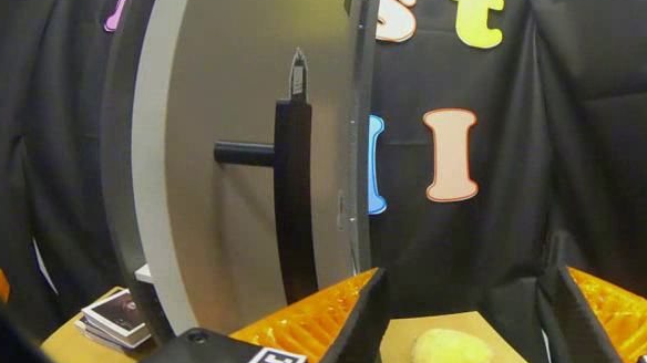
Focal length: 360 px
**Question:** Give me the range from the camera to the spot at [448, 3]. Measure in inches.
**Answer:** 37.0 in

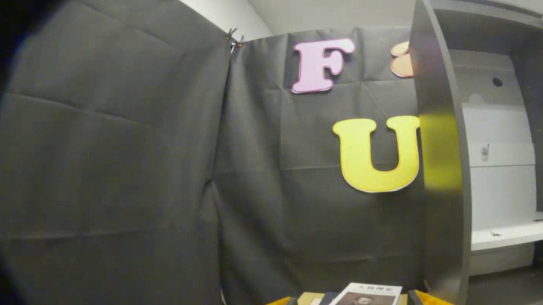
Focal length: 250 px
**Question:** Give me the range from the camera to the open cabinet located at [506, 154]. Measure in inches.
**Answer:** 18.7 in

